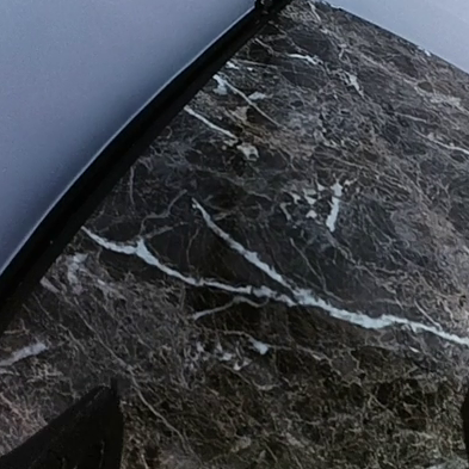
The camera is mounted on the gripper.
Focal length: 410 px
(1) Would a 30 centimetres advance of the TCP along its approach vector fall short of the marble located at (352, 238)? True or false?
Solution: false
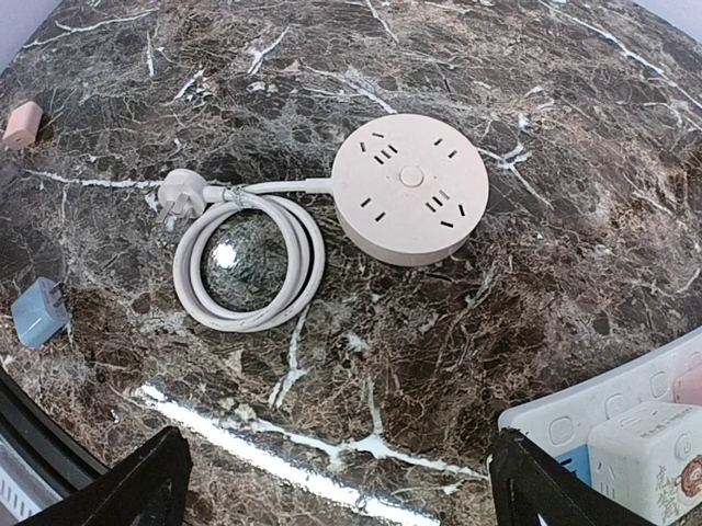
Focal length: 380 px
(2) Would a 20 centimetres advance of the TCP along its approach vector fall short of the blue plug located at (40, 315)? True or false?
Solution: false
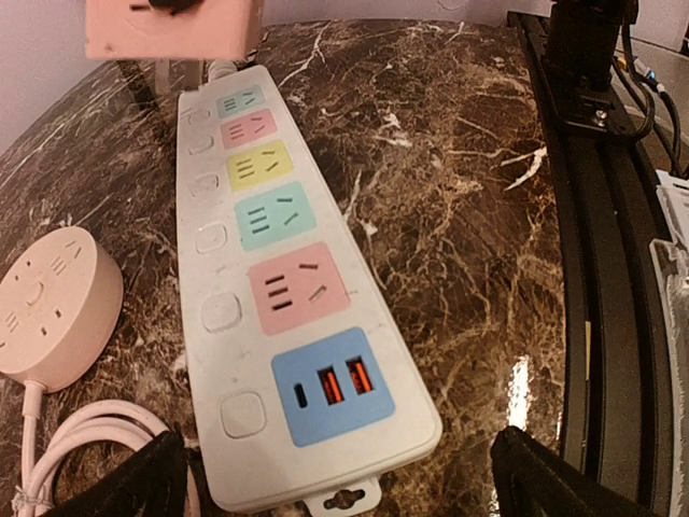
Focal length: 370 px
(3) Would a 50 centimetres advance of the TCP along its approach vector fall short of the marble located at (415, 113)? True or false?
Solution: false
